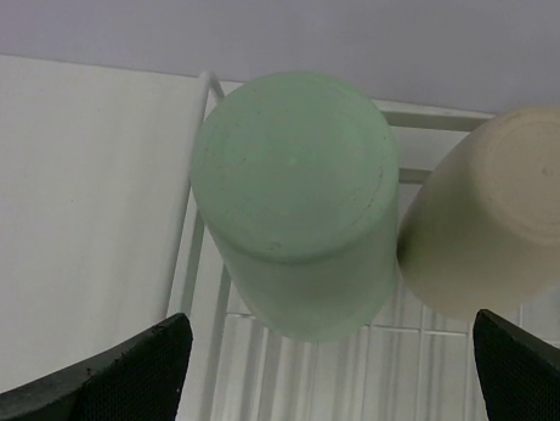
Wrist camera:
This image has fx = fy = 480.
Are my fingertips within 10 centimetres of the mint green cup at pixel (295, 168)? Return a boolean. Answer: True
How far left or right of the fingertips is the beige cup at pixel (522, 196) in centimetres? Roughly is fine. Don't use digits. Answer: Seven centimetres to the right
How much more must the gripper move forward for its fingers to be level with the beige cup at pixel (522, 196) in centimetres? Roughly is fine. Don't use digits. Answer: Four centimetres
